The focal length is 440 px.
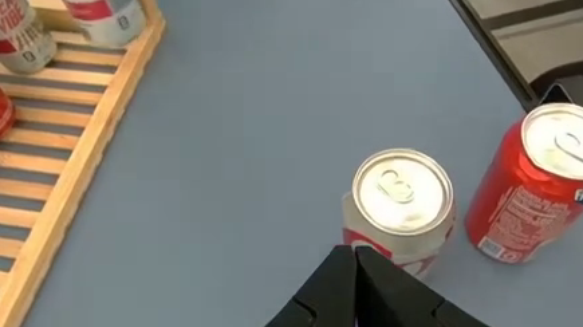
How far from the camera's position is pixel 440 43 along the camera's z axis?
0.459m

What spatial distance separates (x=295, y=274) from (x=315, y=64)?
0.221m

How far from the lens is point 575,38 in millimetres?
1720

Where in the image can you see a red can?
(544, 181)

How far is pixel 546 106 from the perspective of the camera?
0.855 ft

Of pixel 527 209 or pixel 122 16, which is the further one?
pixel 122 16

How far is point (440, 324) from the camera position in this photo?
6.3 cm

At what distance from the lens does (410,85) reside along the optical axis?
430mm

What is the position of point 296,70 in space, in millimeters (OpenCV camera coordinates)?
(6, -94, 449)

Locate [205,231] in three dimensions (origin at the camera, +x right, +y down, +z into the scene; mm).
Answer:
(-70, 56, 358)

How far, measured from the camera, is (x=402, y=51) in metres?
0.455

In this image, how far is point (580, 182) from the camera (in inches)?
9.16

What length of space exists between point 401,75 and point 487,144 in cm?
10.9

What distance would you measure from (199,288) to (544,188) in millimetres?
249

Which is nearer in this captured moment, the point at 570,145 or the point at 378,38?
the point at 570,145

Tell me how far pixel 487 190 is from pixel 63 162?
0.355 metres

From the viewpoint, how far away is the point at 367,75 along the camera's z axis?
0.439 meters

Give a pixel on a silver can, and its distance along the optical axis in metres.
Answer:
[401, 209], 0.230 metres

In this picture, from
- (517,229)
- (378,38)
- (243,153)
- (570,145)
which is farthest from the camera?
(378,38)
